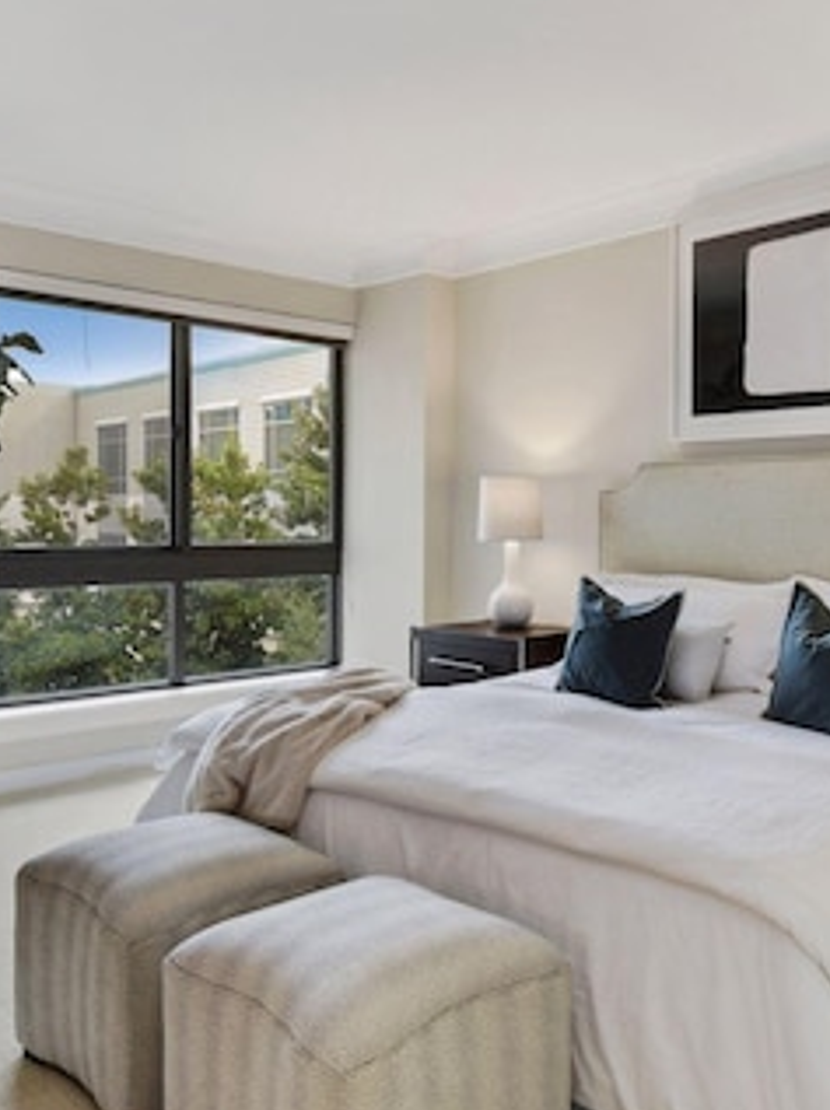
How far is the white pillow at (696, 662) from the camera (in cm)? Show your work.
Endpoints: (704, 622), (687, 703)
True span ≈ 27.8 cm
Span in the image = √((704 - 687)² + (703 - 622)²) = 83 px
Focal length ≈ 1050 px
Depth = focal length × true span / span in the image = 1050 × 27.8 / 83 = 351.7 cm
